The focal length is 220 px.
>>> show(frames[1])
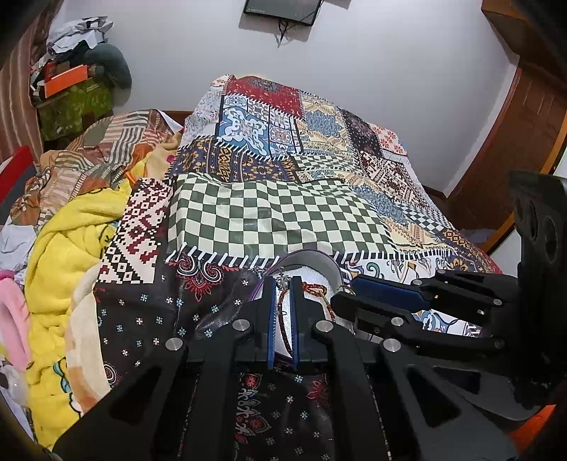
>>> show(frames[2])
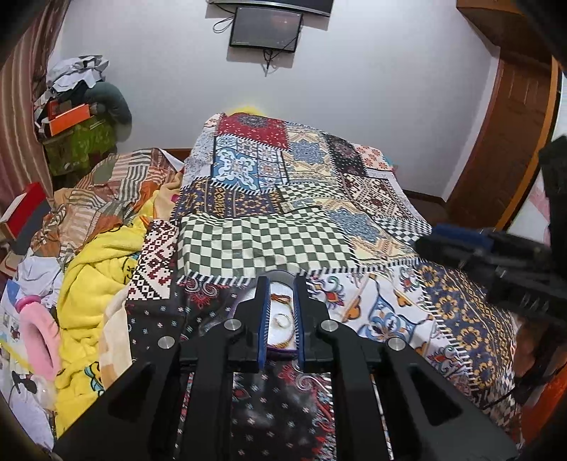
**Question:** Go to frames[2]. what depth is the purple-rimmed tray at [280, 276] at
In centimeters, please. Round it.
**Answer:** 25 centimetres

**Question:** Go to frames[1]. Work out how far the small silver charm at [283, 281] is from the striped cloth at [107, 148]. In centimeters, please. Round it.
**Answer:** 80 centimetres

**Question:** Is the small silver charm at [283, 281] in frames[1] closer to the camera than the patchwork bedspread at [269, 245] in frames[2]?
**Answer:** yes

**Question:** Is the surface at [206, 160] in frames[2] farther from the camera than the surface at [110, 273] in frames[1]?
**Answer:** yes

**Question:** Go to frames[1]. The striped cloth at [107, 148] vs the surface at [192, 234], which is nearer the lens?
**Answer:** the surface at [192, 234]

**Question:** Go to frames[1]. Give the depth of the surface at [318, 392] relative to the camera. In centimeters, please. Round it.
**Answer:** 13 centimetres

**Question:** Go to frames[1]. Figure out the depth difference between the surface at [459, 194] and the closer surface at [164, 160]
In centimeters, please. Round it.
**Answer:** 125 centimetres

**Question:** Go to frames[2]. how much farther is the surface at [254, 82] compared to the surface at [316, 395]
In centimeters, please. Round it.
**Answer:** 97 centimetres

